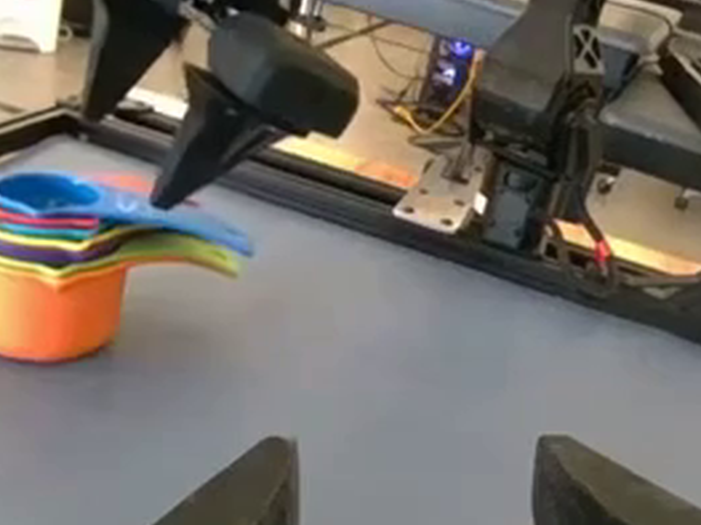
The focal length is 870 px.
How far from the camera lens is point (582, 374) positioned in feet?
1.74

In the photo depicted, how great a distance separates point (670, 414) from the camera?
1.666 ft

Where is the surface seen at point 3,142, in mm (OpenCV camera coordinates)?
(-257, -88, 644)

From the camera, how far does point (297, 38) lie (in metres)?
0.35

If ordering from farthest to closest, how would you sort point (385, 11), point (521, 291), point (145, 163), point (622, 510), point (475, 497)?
point (385, 11) → point (145, 163) → point (521, 291) → point (475, 497) → point (622, 510)

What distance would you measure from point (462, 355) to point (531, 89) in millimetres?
191

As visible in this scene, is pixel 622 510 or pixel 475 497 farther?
pixel 475 497

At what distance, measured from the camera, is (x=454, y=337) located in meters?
0.54

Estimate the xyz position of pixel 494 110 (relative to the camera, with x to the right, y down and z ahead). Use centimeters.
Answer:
(9.9, -10.4, 60.8)

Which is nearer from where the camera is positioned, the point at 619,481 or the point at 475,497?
the point at 619,481

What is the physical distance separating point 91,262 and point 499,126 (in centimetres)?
32.8

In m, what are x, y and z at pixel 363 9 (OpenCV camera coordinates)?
(0.016, -0.312, 1.097)

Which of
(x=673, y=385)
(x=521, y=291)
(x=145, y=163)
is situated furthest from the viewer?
(x=145, y=163)

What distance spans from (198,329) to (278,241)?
147mm

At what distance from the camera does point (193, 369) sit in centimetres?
44.3

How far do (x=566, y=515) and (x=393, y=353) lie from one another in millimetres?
412

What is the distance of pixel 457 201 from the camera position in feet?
2.29

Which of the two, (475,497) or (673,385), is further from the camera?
(673,385)

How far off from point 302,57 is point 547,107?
0.938 ft

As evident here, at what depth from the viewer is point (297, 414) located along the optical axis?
0.42 m

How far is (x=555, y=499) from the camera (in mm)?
94

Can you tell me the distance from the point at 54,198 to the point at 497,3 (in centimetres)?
71.9

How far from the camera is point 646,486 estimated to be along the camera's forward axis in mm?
88
